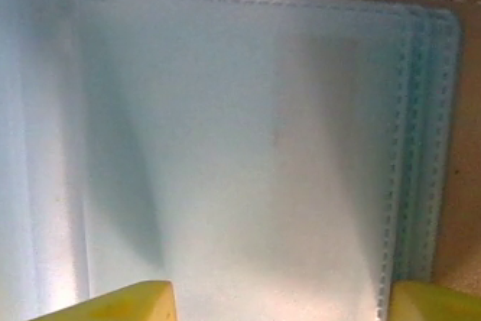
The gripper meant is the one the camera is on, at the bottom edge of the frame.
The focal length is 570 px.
**How far apart are the fingertips and the card holder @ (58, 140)?
[1] 5.8 centimeters
[2] 10.3 centimeters
[3] 3.2 centimeters**
[1]

